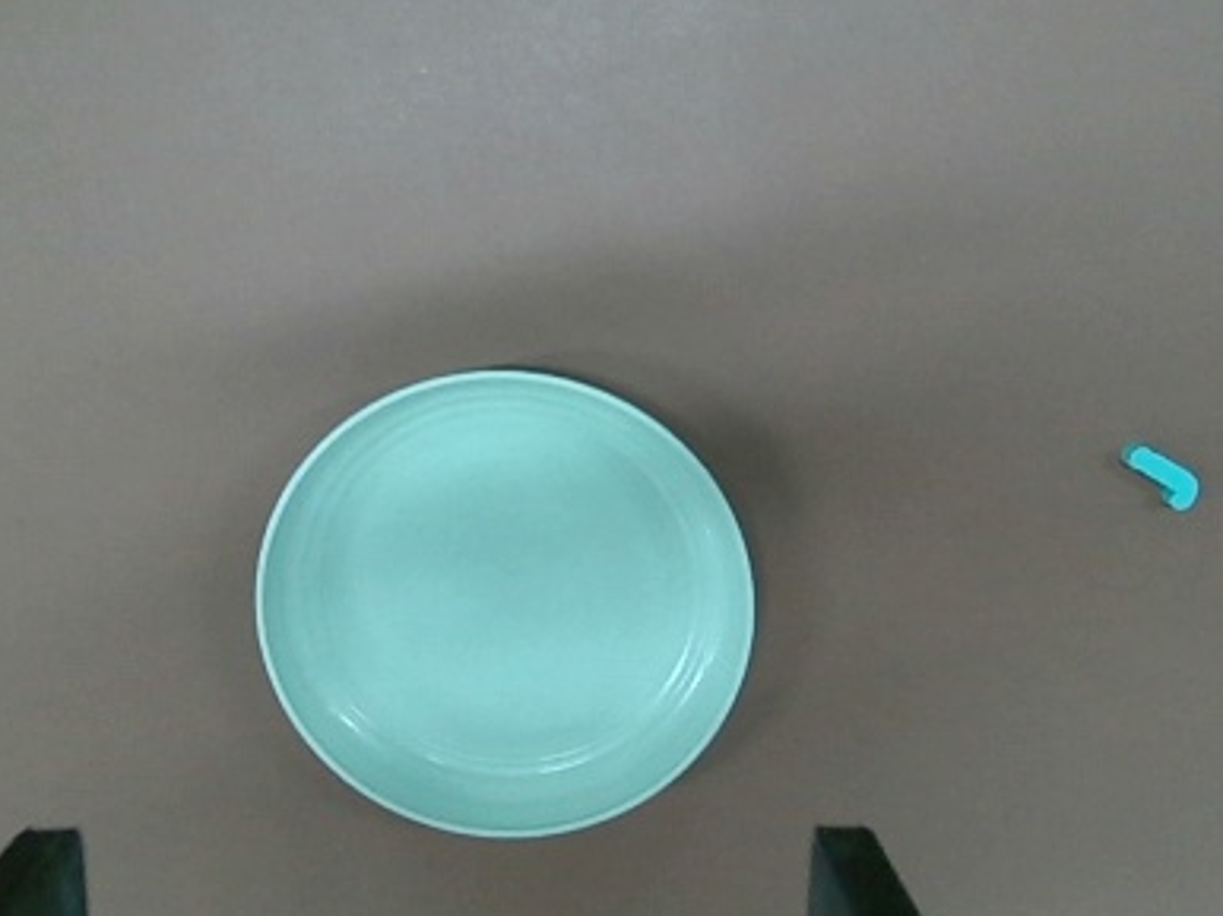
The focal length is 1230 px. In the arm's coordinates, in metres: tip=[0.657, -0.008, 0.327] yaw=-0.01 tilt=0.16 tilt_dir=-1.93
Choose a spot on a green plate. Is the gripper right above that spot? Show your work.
Green plate: at (508, 568)
Going straight down, the gripper lands at: (548, 346)
Error right in the image: about -0.017 m
Error up in the image: about -0.089 m
Image right, in the arm's axes = (cos(yaw), sin(yaw)) = (cos(-0.01), sin(-0.01)) = (1.000, -0.010)
Image up, in the arm's axes = (-sin(yaw), cos(yaw)) = (0.010, 1.000)
Move = error right * image right + error up * image up = -0.017 * (1.000, -0.010) + (-0.089) * (0.010, 1.000) = (-0.018, -0.089) m
Goal = tip + move = (0.657, -0.008) + (-0.018, -0.089) = (0.639, -0.097) m
Length of the move = sqrt((-0.018)^2 + (-0.089)^2) = 0.091 m
Lined up (within 0.02 m)? 0.091 >= 0.02, so no
